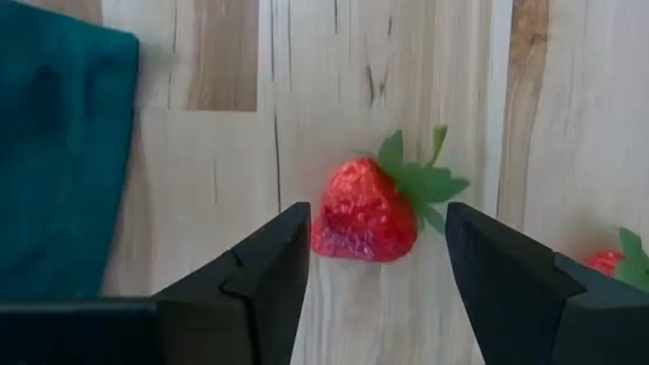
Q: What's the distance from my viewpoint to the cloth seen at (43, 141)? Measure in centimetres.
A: roughly 10.5 cm
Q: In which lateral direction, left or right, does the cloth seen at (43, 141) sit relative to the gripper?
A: left
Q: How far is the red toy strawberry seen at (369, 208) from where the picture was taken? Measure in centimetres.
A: roughly 11.3 cm
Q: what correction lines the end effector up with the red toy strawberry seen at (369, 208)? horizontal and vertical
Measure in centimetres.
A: 0.5 cm to the left; 0.2 cm up
